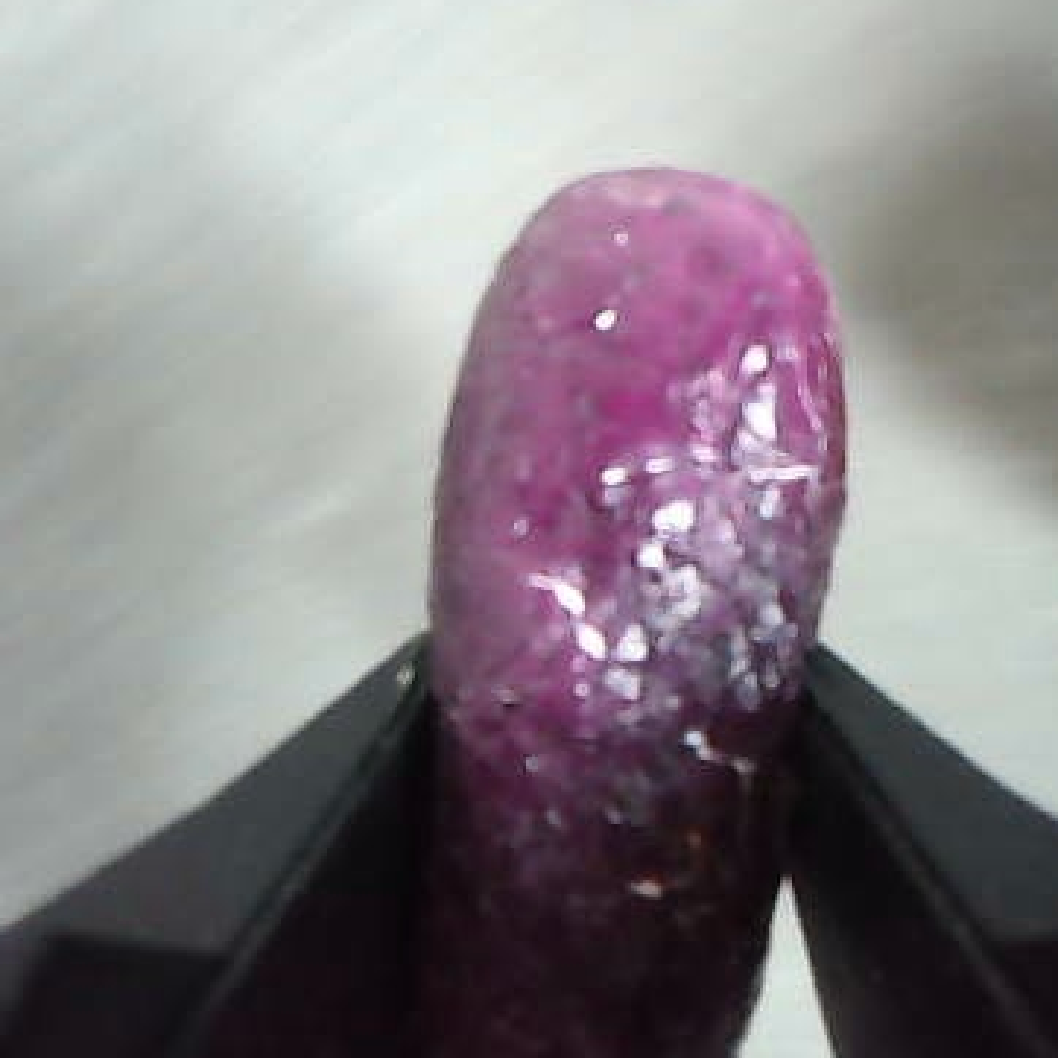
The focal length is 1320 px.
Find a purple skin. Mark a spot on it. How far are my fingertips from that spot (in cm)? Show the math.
Where the fingertips would meet: at (605, 673), depth ≈ 13.3 cm
Purple skin: at (638, 498), depth ≈ 9.6 cm
Forward = object depth - fingertip depth = 9.6 - 13.3 = -3.7 cm
Right of the fingertips ≈ 0.2 cm
Down from the fingertips ≈ -2.0 cm
Straight-line distance = √(forward² + right² + down²) = √((-3.7)² + 0.2² + (-2.0)²) = 4.2 cm
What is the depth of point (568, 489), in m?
0.097
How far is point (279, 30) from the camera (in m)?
0.355
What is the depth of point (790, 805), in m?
0.111
